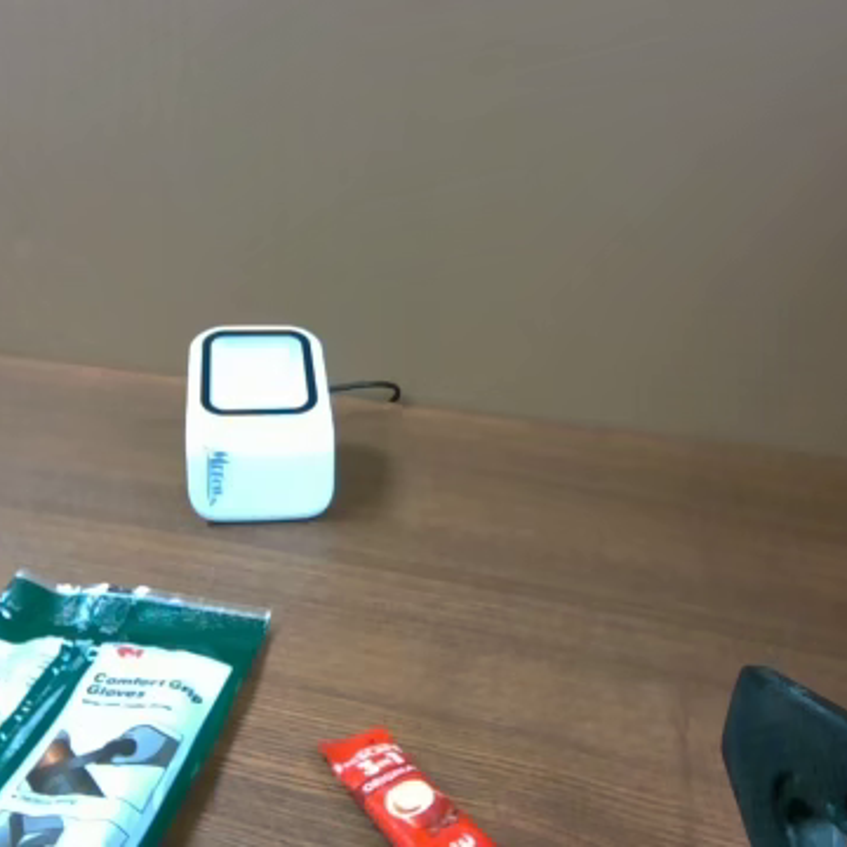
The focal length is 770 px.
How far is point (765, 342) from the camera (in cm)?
56.0
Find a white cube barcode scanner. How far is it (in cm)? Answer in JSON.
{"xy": [257, 377], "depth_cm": 48.4}
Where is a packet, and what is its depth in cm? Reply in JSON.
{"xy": [116, 662], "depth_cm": 33.5}
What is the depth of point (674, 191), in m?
0.530
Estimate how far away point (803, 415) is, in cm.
57.7
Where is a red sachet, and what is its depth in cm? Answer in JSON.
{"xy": [415, 812], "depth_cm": 27.9}
